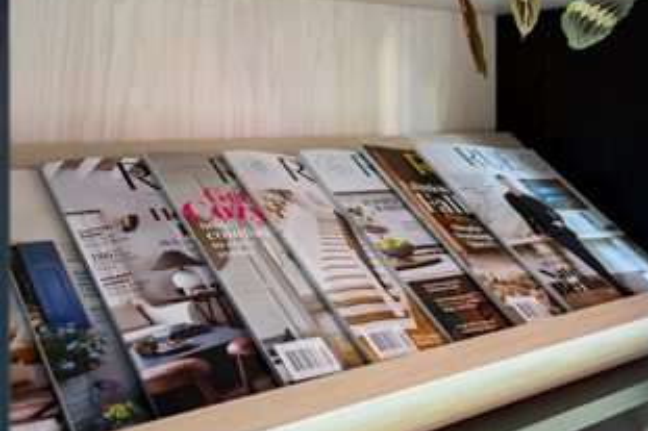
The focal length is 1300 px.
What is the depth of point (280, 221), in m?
1.212
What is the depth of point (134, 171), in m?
1.188
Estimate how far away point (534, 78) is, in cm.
166.0
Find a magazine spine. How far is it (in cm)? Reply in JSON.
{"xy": [96, 284], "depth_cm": 106.4}
